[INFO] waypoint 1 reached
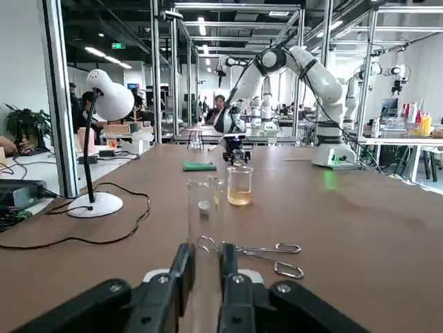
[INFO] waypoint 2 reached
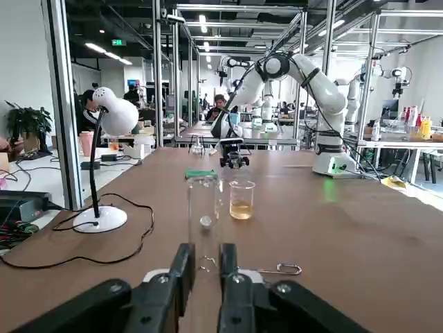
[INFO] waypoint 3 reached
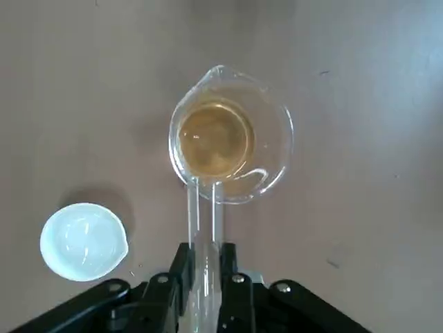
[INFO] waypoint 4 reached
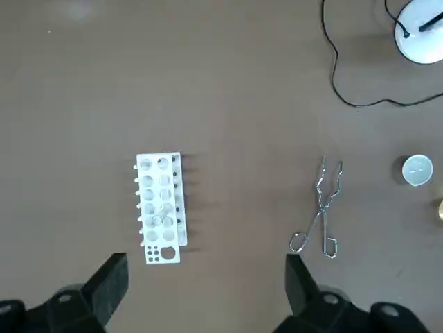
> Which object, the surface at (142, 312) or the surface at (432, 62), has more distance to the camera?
the surface at (142, 312)
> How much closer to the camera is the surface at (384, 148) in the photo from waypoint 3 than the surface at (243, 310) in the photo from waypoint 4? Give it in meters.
0.36m
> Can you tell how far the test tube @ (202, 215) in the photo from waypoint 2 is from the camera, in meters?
about 0.15m
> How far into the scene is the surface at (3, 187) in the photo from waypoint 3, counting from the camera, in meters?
about 0.23m
